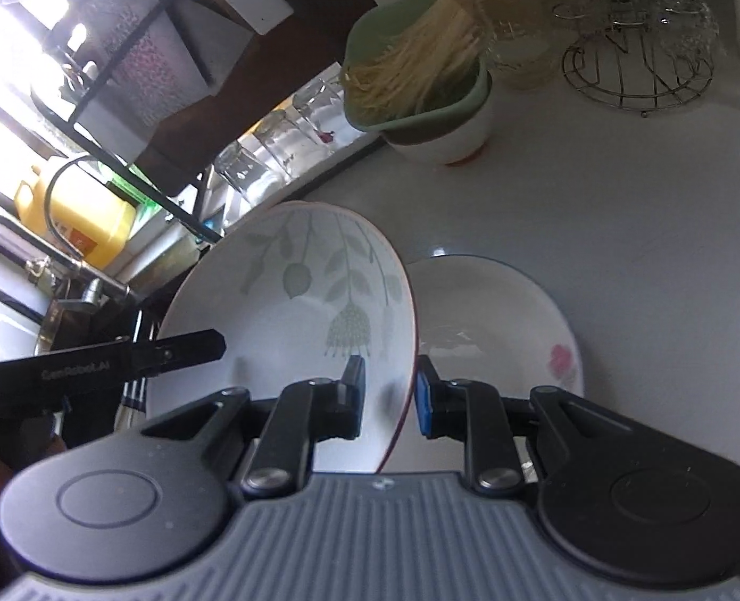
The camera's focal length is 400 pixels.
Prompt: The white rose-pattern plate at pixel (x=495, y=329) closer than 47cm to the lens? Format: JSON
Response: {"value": true}

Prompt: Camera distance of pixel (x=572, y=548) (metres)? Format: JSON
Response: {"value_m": 0.039}

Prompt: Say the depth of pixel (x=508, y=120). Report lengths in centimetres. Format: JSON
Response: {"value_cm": 35.2}

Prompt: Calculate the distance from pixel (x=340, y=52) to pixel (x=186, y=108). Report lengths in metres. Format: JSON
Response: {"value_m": 0.196}

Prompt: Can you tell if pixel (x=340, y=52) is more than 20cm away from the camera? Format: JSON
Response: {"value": true}

